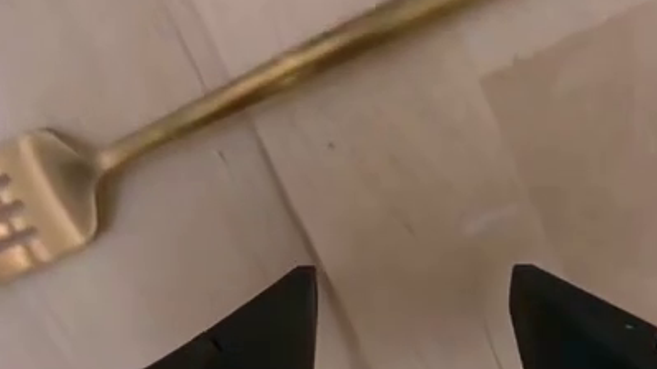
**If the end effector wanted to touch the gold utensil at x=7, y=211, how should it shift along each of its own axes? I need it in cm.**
Left: 8.8 cm, up: 1.3 cm, forward: 0.8 cm

